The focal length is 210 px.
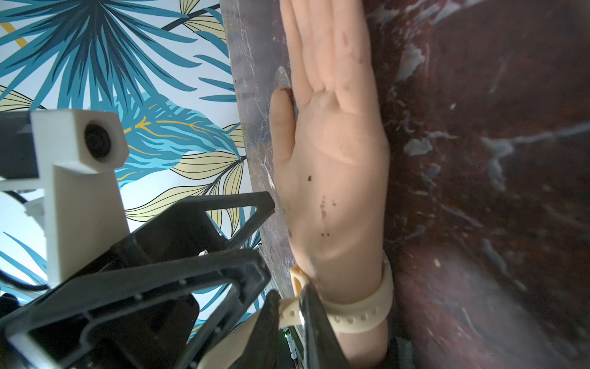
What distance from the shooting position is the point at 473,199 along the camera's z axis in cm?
7.2

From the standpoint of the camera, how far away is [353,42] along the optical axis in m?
0.082

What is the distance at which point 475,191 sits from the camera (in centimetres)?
7.1

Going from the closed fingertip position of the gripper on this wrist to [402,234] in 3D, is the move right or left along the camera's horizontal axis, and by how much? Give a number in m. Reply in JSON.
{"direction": "right", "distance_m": 0.056}

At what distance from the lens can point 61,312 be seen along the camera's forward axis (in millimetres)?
70

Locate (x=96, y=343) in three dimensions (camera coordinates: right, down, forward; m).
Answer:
(-0.071, 0.056, 0.076)

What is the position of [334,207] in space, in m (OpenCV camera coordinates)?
(0.020, 0.011, 0.093)

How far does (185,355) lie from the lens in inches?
3.46

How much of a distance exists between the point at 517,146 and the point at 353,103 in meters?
0.051

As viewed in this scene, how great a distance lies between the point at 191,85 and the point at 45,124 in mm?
506

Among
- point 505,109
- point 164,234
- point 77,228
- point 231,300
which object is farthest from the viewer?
point 164,234

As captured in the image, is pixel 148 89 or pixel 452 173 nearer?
pixel 452 173

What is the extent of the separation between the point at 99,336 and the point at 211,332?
1.55 inches

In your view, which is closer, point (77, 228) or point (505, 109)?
point (505, 109)

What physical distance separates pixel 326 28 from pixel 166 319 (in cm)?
16.0

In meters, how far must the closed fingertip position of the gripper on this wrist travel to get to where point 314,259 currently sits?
0.020

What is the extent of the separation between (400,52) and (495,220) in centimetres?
6.8

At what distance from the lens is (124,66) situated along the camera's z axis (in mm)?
487

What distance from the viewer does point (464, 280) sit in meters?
0.081

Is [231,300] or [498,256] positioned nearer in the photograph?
[498,256]

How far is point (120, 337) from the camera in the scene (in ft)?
0.271

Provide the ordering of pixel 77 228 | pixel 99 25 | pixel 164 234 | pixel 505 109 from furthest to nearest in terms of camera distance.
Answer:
pixel 99 25 → pixel 164 234 → pixel 77 228 → pixel 505 109

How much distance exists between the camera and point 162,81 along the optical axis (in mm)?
517

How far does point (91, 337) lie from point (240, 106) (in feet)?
1.479

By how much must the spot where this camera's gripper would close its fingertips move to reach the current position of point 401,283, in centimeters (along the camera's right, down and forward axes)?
(6.0, 0.1, 1.7)

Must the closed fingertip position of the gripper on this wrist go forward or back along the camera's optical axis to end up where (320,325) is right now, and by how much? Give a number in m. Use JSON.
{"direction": "back", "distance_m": 0.024}

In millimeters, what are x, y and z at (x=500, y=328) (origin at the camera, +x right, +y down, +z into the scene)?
(74, 48, 72)
